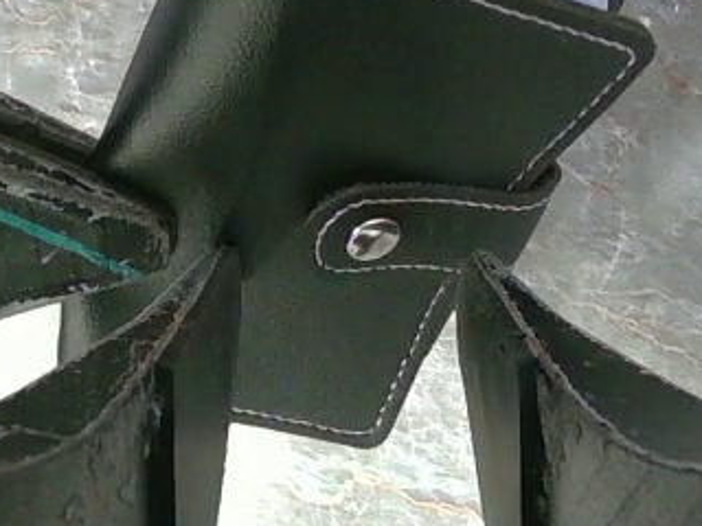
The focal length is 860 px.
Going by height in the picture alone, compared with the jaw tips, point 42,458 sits lower.
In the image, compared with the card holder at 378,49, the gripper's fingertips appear lower.
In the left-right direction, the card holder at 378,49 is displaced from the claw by 0.5 cm right.
